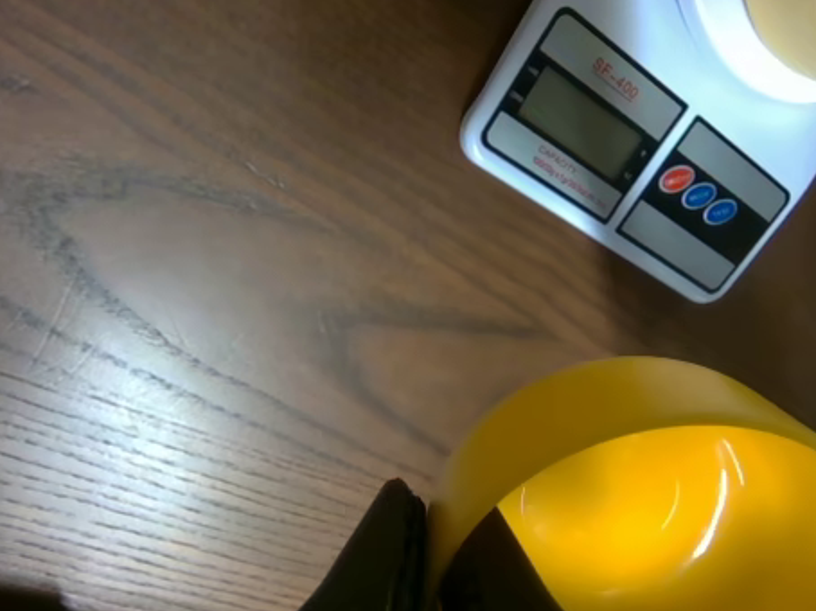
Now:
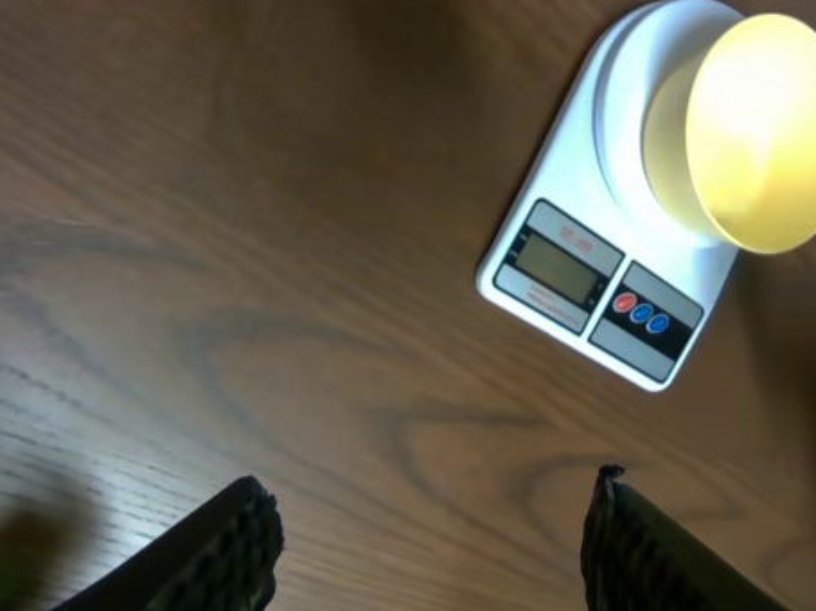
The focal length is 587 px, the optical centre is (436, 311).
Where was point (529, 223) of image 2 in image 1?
[543, 49]
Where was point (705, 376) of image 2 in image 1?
[773, 286]
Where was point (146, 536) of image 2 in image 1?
[10, 456]
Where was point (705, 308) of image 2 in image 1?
[792, 193]
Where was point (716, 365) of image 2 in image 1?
[789, 272]
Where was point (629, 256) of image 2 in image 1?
[693, 110]
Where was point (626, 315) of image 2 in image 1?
[676, 198]
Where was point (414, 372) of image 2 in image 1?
[366, 262]
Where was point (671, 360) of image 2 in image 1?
[731, 263]
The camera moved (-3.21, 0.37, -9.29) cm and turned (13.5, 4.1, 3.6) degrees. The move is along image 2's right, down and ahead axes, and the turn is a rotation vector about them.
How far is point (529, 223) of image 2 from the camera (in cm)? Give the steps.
Same point in image 1: (543, 49)
Lens distortion: small
Corrected for the turn = (543, 49) rotated by (-13.5, -4.1, -3.6) degrees = (483, 199)
Parallax in x = 483 - 529 = -46 px
Pixels from centre = 483 - 436 = 47 px
Depth = (focal length · move right - pixels from centre · move ahead) / parallax = (587 · (-3.21) - 47 · (-9.29)) / (-46) = (-1884.27 - (-436.63)) / (-46) = -1447.64 / (-46) = 31.5 cm
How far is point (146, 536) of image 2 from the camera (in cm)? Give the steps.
Same point in image 1: (10, 456)
Lens distortion: small
Corrected for the turn = (10, 456) rotated by (-13.5, -4.1, -3.6) degrees = (-91, 663)
Parallax in x = -91 - 146 = -237 px
Pixels from centre = -91 - 436 = -527 px
Depth = (focal length · move right - pixels from centre · move ahead) / parallax = (587 · (-3.21) - (-527) · (-9.29)) / (-237) = (-1884.27 - 4895.83) / (-237) = -6780.1 / (-237) = 28.6 cm
